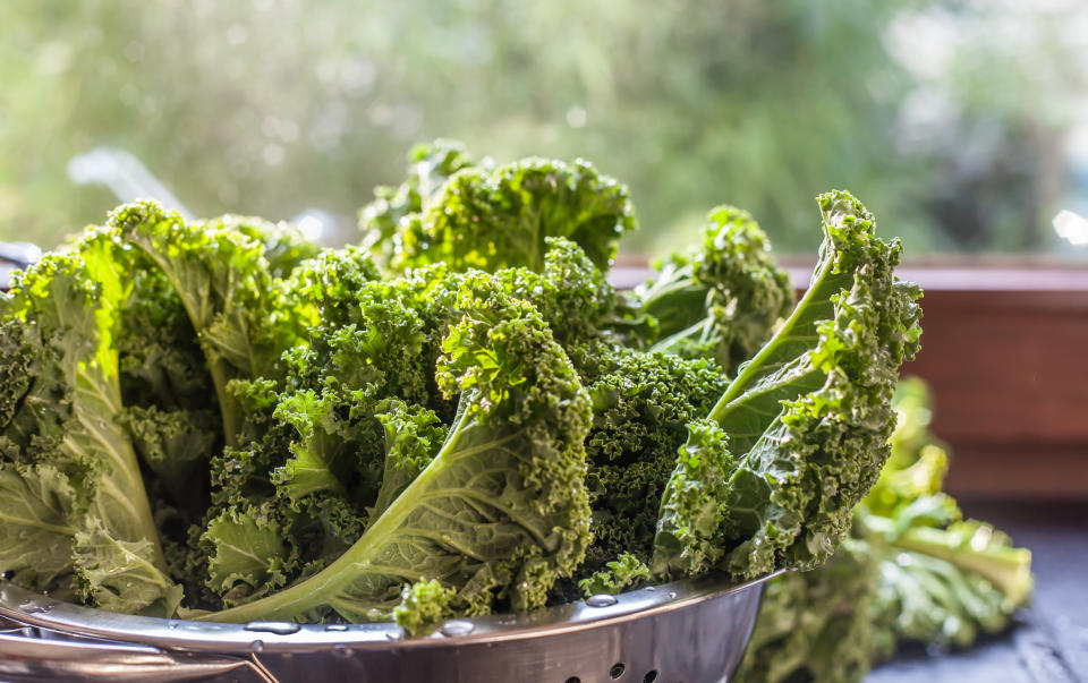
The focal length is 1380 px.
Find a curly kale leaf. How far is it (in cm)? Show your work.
Position in the image: (476, 481)
Endpoints: (367, 617), (561, 349)
Span in the image = sqrt((561 - 367)**2 + (617 - 349)**2) = 331 px
Physical span ~ 10.9 cm
Depth = focal length * physical span / span in the image = 1380 * 10.9 / 331 = 45.4 cm
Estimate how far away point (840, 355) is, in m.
0.459
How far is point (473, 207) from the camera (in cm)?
57.6
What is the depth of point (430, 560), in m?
0.463
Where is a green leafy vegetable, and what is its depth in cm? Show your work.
Position in the image: (799, 419)
Endpoints: (697, 572), (894, 242)
Span in the image = sqrt((894 - 697)**2 + (572 - 242)**2) = 384 px
Physical span ~ 13.1 cm
Depth = focal length * physical span / span in the image = 1380 * 13.1 / 384 = 47.1 cm
